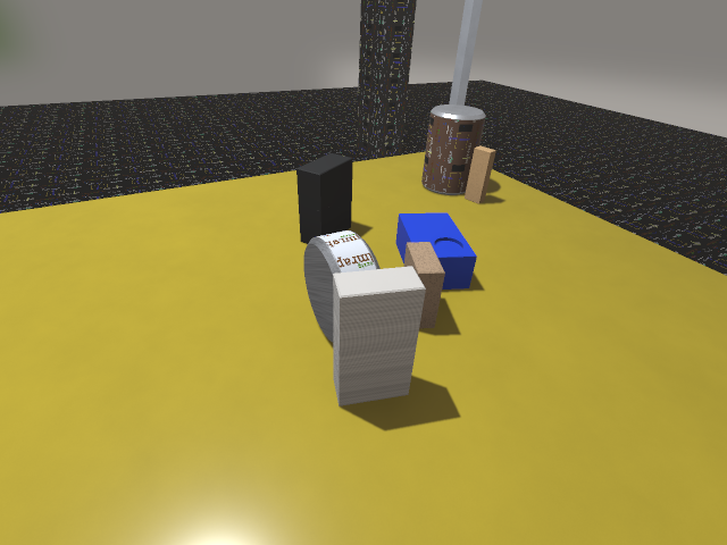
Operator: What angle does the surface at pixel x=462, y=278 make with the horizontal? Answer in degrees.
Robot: 90 degrees
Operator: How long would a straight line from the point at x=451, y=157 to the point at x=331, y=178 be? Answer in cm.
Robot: 21.1 cm
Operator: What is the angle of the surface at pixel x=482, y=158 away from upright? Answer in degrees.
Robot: 1 degree
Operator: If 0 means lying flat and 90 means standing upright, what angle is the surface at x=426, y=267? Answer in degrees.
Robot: 2 degrees
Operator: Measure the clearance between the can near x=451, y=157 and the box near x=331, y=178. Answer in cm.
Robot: 16.4 cm
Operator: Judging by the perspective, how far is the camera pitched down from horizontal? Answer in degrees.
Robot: 35 degrees
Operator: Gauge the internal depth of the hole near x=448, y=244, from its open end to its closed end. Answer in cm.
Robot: 0.3 cm
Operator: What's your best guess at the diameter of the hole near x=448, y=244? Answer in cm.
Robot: 2.8 cm
